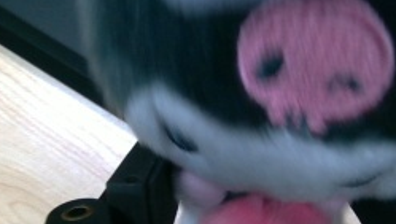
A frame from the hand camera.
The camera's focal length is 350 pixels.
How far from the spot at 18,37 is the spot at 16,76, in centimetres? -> roughly 2.2 cm
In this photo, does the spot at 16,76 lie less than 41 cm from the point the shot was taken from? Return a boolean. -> true
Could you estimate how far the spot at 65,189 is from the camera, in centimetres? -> That's 21.0 cm.
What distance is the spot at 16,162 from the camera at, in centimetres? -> The camera is 21.6 cm from the spot at 16,162.
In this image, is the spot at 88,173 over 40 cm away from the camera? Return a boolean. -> false
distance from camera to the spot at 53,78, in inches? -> Approximately 8.2 in.
